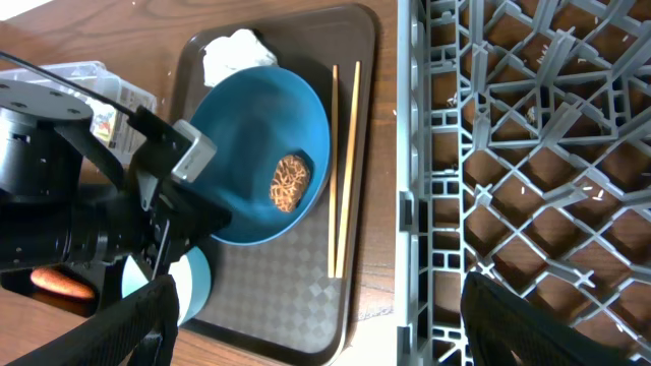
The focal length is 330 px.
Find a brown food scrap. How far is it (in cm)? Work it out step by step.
Position in the image: (290, 181)
Edge pixels: (280, 209), (298, 156)
Size in the image = √((298 − 280)² + (209 − 156)²) = 56 px
Real size ≈ 6.2 cm
Depth = focal length × real size ÷ size in the image = 330 × 6.2 ÷ 56 = 36.5 cm
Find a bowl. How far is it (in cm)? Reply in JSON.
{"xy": [260, 117], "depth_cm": 41.9}
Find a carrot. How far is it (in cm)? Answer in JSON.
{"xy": [51, 280], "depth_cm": 52.5}
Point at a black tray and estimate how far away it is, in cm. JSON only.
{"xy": [275, 313], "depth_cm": 37.8}
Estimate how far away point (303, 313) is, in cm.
36.4
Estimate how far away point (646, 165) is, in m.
0.260
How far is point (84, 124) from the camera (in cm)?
21.5
